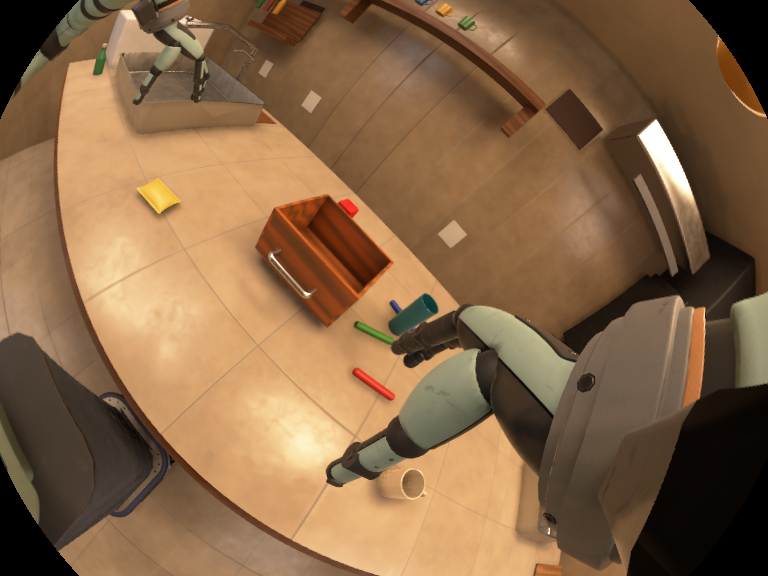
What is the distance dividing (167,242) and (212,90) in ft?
3.962

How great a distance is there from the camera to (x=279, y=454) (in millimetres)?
383

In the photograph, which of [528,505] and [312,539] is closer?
[312,539]

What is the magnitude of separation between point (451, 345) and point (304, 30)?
254.2 cm

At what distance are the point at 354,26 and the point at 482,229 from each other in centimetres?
190.2

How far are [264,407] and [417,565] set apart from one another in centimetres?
55.7

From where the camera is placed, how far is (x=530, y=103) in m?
0.924

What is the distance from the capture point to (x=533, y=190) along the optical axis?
4.494 feet

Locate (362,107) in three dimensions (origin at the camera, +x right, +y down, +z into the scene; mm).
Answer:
(-158, -1322, 1522)

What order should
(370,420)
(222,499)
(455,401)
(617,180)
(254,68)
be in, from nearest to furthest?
(455,401) → (222,499) → (370,420) → (617,180) → (254,68)

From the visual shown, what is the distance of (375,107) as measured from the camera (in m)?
1.493

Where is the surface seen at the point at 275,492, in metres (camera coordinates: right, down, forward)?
(-0.200, 0.377, 0.328)

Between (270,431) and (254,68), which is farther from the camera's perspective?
(254,68)

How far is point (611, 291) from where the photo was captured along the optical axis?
1378 millimetres

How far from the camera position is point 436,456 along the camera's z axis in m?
0.611

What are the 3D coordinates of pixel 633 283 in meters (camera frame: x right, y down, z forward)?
(1.914, -0.035, 1.265)

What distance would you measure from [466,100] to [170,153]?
64.33 inches

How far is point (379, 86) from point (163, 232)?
1.698 metres

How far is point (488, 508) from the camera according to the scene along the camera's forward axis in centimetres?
58.4

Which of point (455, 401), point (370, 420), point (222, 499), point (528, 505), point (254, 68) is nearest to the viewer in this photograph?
point (455, 401)

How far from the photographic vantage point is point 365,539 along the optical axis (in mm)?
350

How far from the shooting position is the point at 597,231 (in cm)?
127.7

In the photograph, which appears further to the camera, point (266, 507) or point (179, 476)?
point (179, 476)
